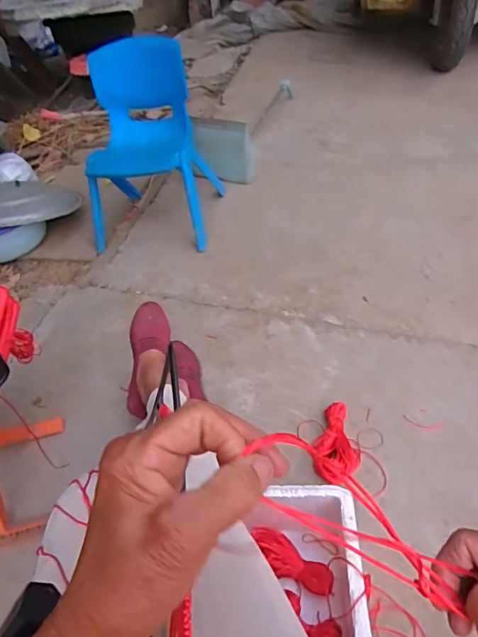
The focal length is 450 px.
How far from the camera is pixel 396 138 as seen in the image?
6.023 feet

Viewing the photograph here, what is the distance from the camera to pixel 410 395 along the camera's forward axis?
0.967 metres

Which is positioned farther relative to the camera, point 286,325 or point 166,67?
point 166,67

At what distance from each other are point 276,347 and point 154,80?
0.915 metres

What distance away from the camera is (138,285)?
131.1cm

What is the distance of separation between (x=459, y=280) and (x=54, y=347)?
1.096 metres

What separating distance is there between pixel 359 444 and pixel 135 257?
35.29 inches

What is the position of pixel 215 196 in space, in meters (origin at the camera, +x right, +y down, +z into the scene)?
(-0.088, -0.451, 1.660)

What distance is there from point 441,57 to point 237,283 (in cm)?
198.3

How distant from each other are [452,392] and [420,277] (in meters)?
0.396

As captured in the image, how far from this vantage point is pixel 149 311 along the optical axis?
94.8 centimetres

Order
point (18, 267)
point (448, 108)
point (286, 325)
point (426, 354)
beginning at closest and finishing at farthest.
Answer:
point (426, 354)
point (286, 325)
point (18, 267)
point (448, 108)

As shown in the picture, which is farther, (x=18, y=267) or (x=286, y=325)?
(x=18, y=267)

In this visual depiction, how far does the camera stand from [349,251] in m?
1.347

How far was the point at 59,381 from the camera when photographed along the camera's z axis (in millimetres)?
1093

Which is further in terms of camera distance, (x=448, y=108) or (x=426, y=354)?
(x=448, y=108)

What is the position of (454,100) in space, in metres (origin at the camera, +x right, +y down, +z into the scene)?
(0.994, -1.004, 2.070)

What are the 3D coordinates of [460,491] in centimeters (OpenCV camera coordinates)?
(39.8, 31.1, 80.7)

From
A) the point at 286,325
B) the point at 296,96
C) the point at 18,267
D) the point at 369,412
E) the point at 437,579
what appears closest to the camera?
the point at 437,579

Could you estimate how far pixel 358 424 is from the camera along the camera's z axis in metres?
0.928

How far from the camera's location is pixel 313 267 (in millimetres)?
1313

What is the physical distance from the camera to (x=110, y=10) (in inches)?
84.43

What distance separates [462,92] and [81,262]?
1.929 metres
